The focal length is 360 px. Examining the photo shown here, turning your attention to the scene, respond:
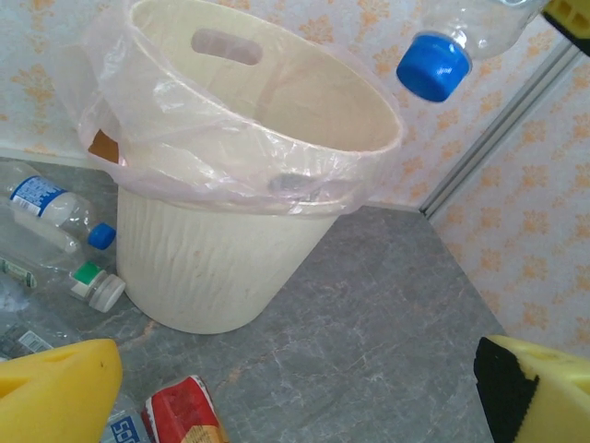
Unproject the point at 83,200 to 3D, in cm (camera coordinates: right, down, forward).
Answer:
(-25.8, -2.7, 44.8)

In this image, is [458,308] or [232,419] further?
[458,308]

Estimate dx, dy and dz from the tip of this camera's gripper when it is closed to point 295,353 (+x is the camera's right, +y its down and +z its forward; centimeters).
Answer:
(0.5, 13.7, 38.4)

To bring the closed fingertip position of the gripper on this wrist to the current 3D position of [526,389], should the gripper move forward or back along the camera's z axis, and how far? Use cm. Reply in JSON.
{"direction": "back", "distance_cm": 2.1}

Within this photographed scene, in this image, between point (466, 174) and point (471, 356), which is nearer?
point (471, 356)

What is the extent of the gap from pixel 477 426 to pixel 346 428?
0.719ft

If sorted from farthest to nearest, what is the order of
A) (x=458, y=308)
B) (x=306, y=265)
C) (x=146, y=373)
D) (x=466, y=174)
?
(x=466, y=174)
(x=458, y=308)
(x=306, y=265)
(x=146, y=373)

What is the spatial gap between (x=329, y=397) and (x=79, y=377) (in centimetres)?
42.8

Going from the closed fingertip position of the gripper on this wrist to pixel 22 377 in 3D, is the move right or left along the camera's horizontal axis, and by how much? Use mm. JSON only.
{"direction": "left", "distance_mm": 55}

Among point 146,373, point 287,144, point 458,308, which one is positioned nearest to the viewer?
point 287,144

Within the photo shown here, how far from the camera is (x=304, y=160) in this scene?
0.250m

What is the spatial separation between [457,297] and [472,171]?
318mm

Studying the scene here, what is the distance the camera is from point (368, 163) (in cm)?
28.1

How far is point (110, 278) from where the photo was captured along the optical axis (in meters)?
0.403

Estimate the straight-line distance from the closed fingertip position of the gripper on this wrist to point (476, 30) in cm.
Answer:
16.5

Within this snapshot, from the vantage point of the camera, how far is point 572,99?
68.8 centimetres

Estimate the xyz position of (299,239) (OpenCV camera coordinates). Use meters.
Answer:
(0.008, 0.016, 0.338)

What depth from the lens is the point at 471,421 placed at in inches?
20.28

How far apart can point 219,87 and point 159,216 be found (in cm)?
21.9

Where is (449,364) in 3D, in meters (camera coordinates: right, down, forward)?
(0.255, 0.227, 0.577)

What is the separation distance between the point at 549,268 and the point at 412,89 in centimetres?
70.2

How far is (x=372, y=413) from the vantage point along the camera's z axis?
462 millimetres

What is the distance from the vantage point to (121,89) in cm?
24.2

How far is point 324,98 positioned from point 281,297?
283 mm

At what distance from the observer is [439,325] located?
634 mm

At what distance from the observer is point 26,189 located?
16.53 inches

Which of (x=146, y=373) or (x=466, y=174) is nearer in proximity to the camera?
(x=146, y=373)
